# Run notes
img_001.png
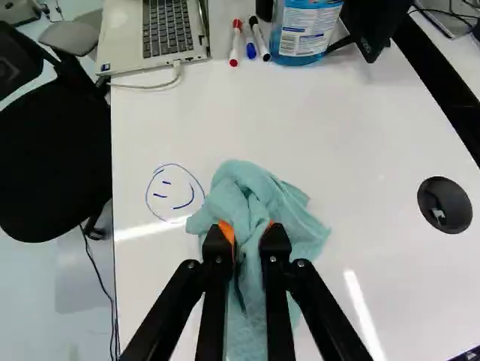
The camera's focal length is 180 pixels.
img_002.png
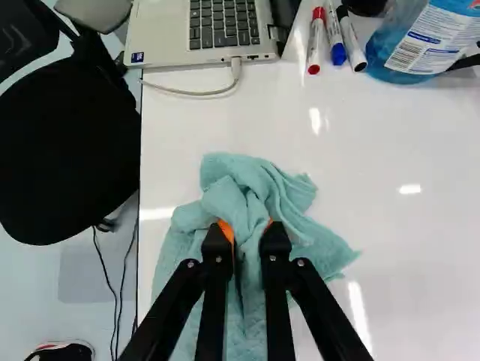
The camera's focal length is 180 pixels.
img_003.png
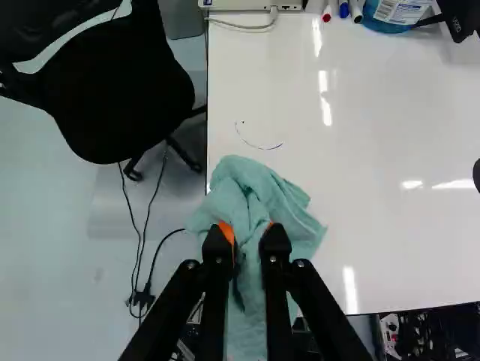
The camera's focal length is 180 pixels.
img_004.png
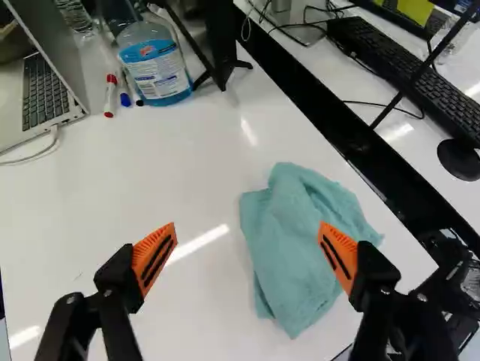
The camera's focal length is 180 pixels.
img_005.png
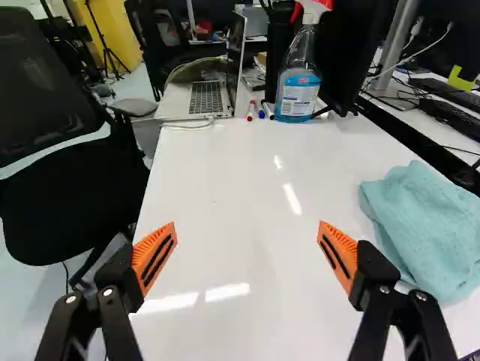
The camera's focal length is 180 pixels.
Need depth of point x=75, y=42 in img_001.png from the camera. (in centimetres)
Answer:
43.6 centimetres.
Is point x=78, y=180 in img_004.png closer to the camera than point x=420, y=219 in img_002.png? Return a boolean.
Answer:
False
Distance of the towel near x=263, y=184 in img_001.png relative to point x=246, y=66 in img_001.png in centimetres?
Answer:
30.9 centimetres.
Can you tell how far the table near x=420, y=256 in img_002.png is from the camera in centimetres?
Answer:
19.4 centimetres.
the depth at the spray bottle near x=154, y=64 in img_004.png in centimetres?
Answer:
30.7 centimetres.
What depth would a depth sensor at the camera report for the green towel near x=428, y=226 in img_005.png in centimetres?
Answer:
23.2 centimetres.
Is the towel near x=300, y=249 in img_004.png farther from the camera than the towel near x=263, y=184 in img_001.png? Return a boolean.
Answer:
True
